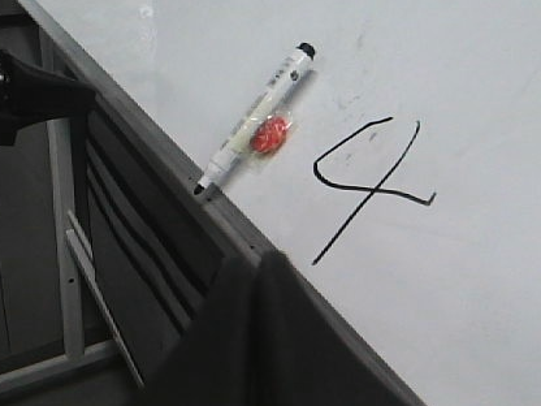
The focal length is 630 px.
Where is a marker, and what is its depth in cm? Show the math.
Pixel: (295, 65)
Opposite edges: (198, 193), (311, 45)
Span in the image = √((311 - 198)² + (193 - 45)²) = 186 px
Physical span ≈ 13.2 cm
Distance from the camera = focal length × physical span / span in the image = 630 × 13.2 / 186 = 44.7 cm
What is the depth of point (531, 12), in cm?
37.3
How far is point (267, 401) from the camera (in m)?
0.078
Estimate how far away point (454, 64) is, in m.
0.385
